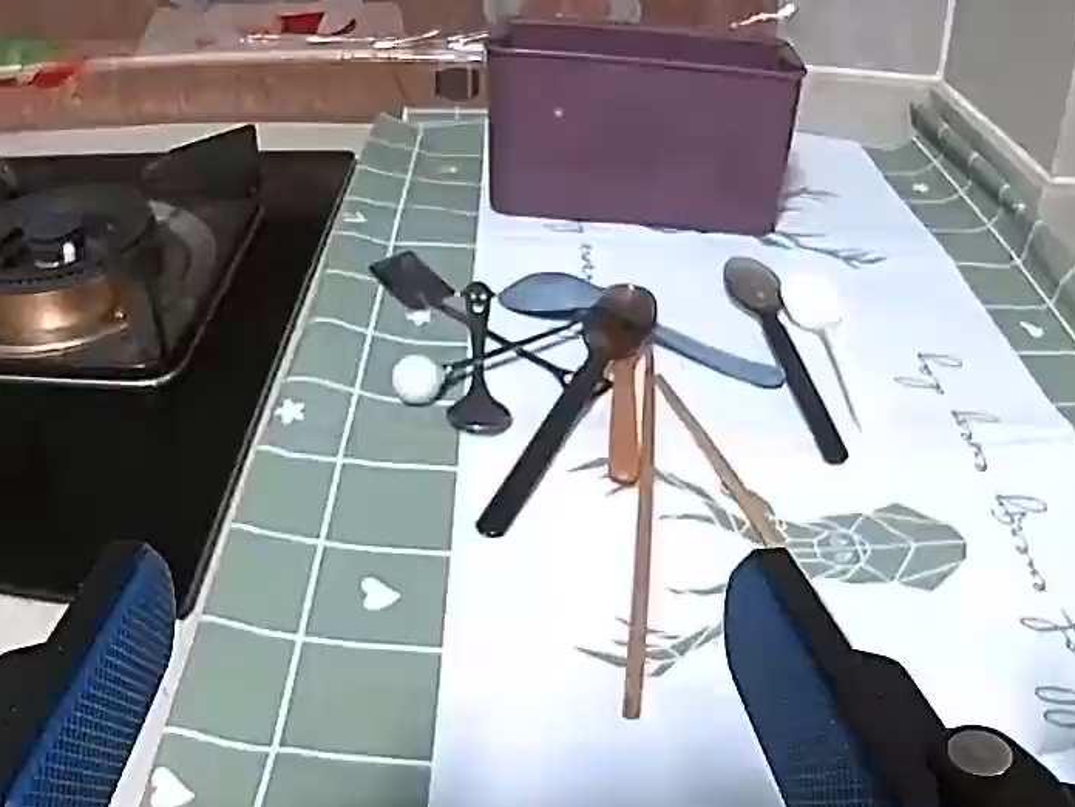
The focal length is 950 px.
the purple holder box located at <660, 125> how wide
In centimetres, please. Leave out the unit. 17.9
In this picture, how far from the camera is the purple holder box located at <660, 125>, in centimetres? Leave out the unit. 53.5
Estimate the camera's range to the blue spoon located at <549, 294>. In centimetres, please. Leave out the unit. 48.2
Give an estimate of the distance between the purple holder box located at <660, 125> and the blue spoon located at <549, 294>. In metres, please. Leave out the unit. 0.132
